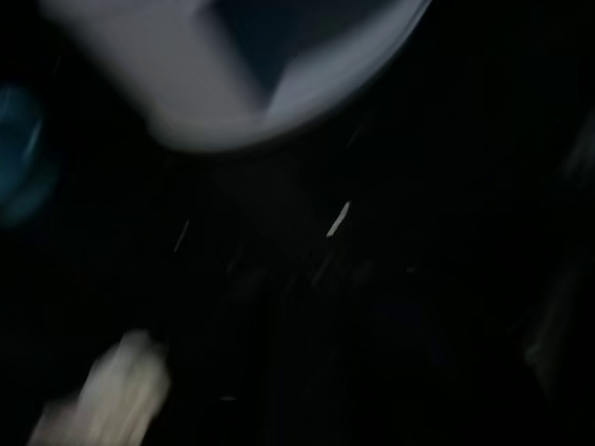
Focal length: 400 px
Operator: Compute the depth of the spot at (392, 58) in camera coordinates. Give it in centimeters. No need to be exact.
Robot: about 25 cm
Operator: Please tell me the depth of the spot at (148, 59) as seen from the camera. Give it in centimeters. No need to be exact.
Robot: about 22 cm
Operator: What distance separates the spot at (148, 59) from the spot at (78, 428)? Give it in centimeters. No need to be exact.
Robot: about 19 cm
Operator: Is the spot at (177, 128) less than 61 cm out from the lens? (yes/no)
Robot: yes
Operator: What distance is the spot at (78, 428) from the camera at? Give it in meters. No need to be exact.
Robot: about 0.18 m
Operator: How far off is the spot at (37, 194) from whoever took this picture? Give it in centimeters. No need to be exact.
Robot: about 31 cm
